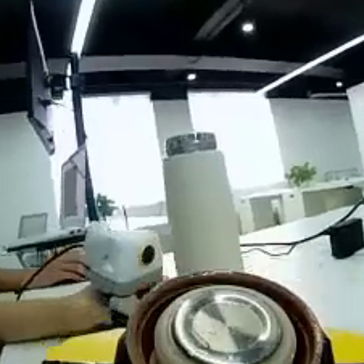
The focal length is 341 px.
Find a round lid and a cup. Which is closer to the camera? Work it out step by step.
Round lid: at (226, 353), depth ~ 8.5 cm
Cup: at (202, 208), depth ~ 30.5 cm
Compare the depths: 8.5 < 30.5
Answer: round lid
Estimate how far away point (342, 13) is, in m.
3.769
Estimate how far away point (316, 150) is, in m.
5.740
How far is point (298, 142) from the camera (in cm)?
565.7
